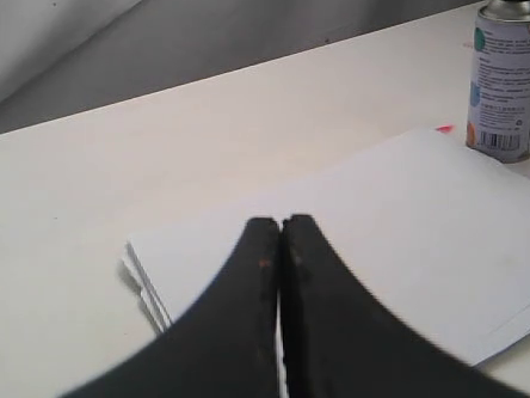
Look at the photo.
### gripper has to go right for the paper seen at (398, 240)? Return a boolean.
True

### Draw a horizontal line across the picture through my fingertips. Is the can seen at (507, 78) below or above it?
Above

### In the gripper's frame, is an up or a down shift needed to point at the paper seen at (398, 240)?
down

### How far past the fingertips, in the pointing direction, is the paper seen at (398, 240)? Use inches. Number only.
10.8

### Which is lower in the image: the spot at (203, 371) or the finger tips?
The spot at (203, 371)

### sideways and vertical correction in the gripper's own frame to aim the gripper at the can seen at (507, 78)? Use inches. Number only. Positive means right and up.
(7.7, -2.6)

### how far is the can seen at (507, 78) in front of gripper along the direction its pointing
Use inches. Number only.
14.9

